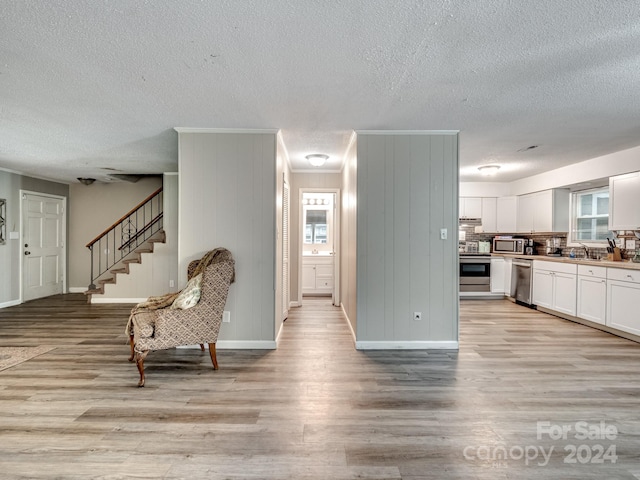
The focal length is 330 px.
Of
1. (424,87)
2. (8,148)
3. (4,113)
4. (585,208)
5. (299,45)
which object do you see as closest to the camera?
(299,45)

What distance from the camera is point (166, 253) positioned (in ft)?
20.2

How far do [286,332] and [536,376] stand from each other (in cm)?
275

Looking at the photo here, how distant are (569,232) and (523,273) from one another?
3.43 feet

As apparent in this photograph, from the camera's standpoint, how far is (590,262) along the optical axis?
4633 millimetres

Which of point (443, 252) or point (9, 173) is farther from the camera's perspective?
point (9, 173)

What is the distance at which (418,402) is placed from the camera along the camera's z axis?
2.50m

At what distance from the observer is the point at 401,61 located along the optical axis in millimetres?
2211

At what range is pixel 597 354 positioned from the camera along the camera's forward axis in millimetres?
3551

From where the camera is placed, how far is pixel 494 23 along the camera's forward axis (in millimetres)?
1819

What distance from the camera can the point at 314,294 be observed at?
23.4ft

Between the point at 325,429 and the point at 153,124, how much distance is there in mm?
3337

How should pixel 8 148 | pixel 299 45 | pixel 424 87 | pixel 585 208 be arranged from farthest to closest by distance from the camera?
pixel 585 208
pixel 8 148
pixel 424 87
pixel 299 45

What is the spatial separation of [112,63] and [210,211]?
5.49ft

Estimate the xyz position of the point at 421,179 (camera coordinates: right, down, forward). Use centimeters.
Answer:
(113, -67, 367)

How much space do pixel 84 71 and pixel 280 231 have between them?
7.94 feet

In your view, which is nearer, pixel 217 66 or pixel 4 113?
pixel 217 66

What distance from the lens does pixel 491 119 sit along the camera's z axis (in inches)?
129

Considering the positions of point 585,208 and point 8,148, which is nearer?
point 8,148

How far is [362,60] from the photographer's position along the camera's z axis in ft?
7.23

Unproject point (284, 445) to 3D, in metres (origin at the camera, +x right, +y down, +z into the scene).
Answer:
(-0.21, 1.24, 1.99)

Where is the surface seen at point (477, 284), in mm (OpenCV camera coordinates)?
(3176, 897, 6645)

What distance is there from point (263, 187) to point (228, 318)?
1.51 metres
